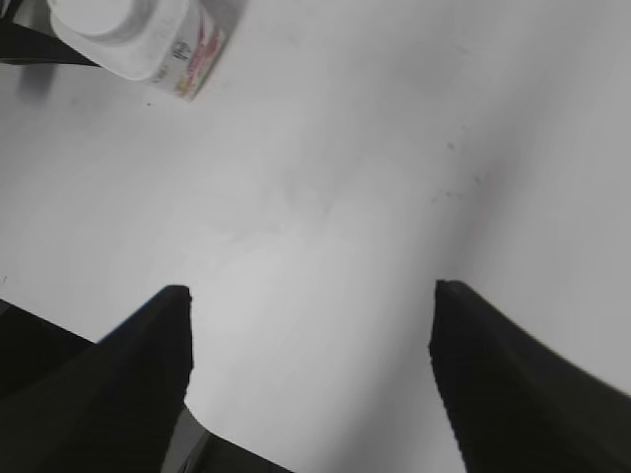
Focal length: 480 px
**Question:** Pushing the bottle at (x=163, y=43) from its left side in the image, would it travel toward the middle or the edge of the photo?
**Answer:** The middle

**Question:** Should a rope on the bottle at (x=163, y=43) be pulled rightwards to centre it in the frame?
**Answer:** Yes

